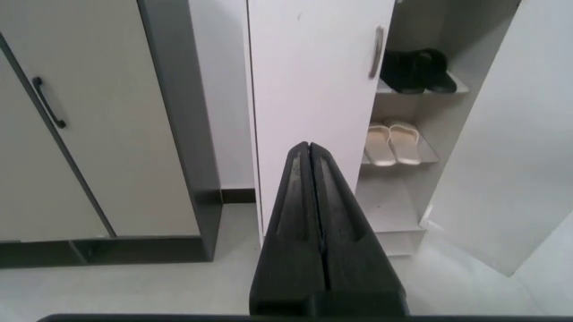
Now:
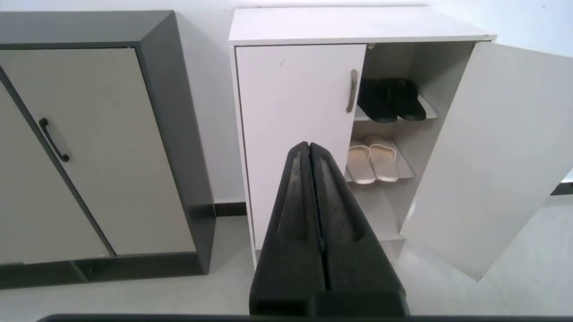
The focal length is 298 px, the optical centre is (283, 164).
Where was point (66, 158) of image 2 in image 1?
[63, 124]
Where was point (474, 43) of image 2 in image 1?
[518, 1]
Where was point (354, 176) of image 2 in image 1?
[372, 158]
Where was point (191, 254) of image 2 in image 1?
[195, 238]
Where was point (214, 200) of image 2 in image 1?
[221, 186]
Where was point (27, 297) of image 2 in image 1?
[25, 278]
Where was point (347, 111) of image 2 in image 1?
[370, 77]
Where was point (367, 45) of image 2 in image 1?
out of view
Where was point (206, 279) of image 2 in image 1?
[211, 266]
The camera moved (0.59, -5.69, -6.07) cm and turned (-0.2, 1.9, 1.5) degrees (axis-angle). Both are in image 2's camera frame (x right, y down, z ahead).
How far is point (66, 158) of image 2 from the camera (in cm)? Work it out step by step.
In image 1: (63, 124)
Lens distortion: small
Without the rotation = (63, 124) rotated by (0.2, -1.9, -1.5) degrees = (46, 128)
Shift in y = 128 − 158 = -30 px
Pixels from centre = 128 − 164 = -36 px
Depth = (focal length × move down − pixels from centre × move ahead) / shift = (298 × (-5.69) − (-36) × (-6.07)) / (-30) = (-1695.62 − 218.52) / (-30) = -1914.14 / (-30) = 63.8 cm
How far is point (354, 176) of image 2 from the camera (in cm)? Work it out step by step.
In image 1: (372, 158)
Lens distortion: small
Without the rotation = (372, 158) rotated by (0.2, -1.9, -1.5) degrees = (361, 155)
Shift in y = 155 − 176 = -21 px
Pixels from centre = 155 − 164 = -9 px
Depth = (focal length × move down − pixels from centre × move ahead) / shift = (298 × (-5.69) − (-9) × (-6.07)) / (-21) = (-1695.62 − 54.63) / (-21) = -1750.25 / (-21) = 83.3 cm
